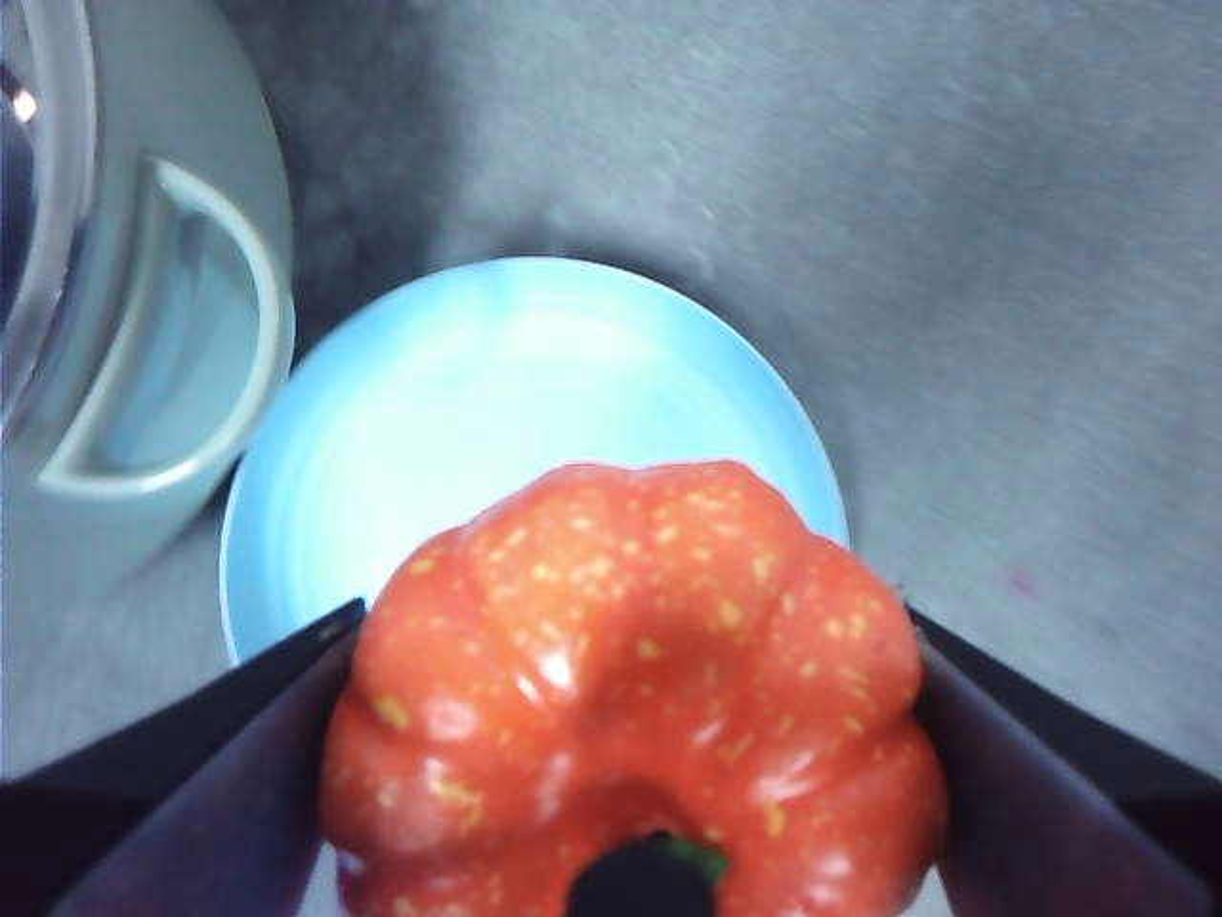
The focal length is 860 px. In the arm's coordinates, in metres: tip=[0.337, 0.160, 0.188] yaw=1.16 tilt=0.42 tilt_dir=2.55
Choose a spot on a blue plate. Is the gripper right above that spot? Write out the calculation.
Blue plate: at (489, 373)
Going straight down, the gripper lands at: (625, 622)
Error right in the image ≈ -0.033 m
Error up in the image ≈ 0.061 m
Image right, in the arm's axes = (cos(yaw), sin(yaw)) = (cos(1.16), sin(1.16)) = (0.399, 0.917)
Image up, in the arm's axes = (-sin(yaw), cos(yaw)) = (-0.917, 0.399)
Move = error right * image right + error up * image up = -0.033 * (0.399, 0.917) + 0.061 * (-0.917, 0.399) = (-0.069, -0.006) m
Target = tip + move = (0.337, 0.160) + (-0.069, -0.006) = (0.268, 0.154) m
Distance to move = sqrt((-0.069)^2 + (-0.006)^2) = 0.069 m
Lined up (within 0.02 m)? 0.069 >= 0.02, so no
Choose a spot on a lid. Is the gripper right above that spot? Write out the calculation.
Lid: at (48, 115)
Going straight down, the gripper lands at: (625, 622)
Error right in the image ≈ -0.105 m
Error up in the image ≈ 0.089 m
Image right, in the arm's axes = (cos(yaw), sin(yaw)) = (cos(1.16), sin(1.16)) = (0.399, 0.917)
Image up, in the arm's axes = (-sin(yaw), cos(yaw)) = (-0.917, 0.399)
Move = error right * image right + error up * image up = -0.105 * (0.399, 0.917) + 0.089 * (-0.917, 0.399) = (-0.124, -0.061) m
Target = tip + move = (0.337, 0.160) + (-0.124, -0.061) = (0.213, 0.099) m
Distance to move = sqrt((-0.124)^2 + (-0.061)^2) = 0.138 m
Lined up (within 0.02 m)? 0.138 >= 0.02, so no
